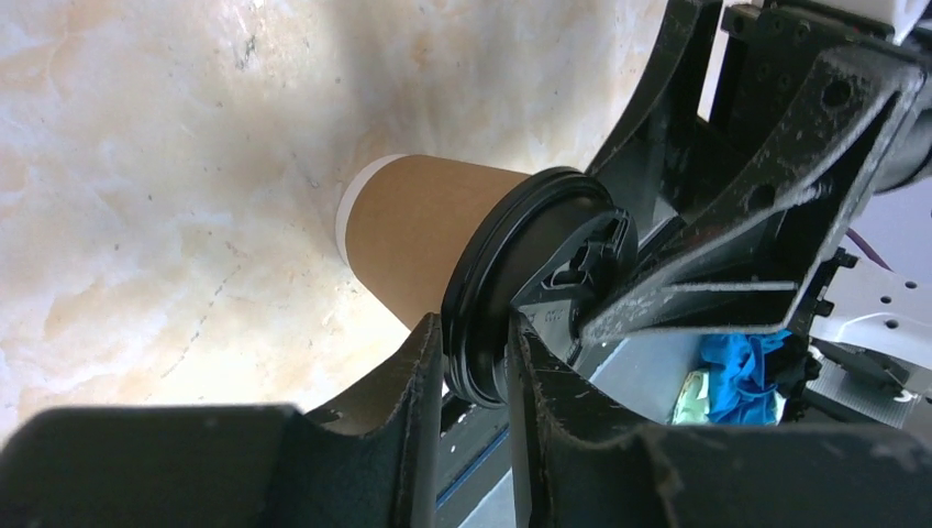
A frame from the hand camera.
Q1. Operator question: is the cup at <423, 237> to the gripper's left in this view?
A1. yep

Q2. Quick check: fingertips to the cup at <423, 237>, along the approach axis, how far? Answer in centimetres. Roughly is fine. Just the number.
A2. 3

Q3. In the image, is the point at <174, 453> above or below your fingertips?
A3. below

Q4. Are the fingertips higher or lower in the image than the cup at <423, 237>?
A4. lower

